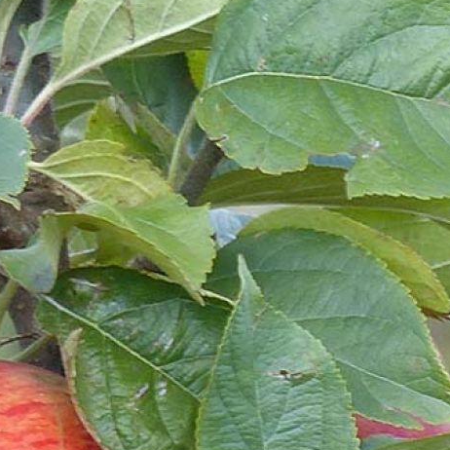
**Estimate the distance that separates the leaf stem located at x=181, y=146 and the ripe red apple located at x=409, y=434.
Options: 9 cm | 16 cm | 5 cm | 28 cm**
9 cm

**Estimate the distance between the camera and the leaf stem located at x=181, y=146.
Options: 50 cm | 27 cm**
50 cm

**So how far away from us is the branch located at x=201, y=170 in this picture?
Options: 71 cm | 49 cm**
49 cm

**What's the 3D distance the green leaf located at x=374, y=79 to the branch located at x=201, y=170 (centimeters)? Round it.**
5 cm

